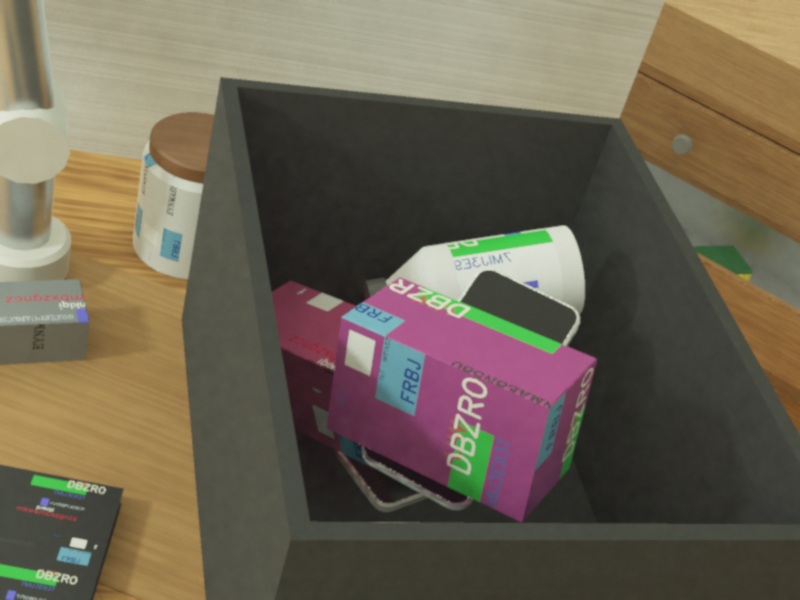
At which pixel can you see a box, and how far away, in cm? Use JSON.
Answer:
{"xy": [459, 395], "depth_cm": 69.6}

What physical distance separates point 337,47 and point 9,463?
571mm

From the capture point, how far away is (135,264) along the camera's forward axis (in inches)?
41.28

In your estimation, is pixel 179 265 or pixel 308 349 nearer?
pixel 308 349

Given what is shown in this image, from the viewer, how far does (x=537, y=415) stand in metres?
0.674

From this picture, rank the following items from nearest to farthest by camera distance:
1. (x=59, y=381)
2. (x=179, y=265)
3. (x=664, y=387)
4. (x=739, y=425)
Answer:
(x=739, y=425), (x=664, y=387), (x=59, y=381), (x=179, y=265)

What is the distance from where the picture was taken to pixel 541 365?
0.702 m

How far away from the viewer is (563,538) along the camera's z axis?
61.7cm

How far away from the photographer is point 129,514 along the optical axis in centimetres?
84.8

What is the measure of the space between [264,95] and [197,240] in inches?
5.05

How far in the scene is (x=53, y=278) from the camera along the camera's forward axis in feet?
3.246

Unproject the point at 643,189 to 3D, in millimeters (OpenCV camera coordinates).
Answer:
(170, -77, 894)

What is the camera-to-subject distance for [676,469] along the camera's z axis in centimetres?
82.9

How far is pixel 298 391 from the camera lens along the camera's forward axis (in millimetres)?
880

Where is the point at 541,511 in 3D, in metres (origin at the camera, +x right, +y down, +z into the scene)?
(0.103, 0.154, 0.932)

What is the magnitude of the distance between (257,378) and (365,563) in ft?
0.420

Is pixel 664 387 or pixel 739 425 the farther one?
pixel 664 387

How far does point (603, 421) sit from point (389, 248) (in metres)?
0.209
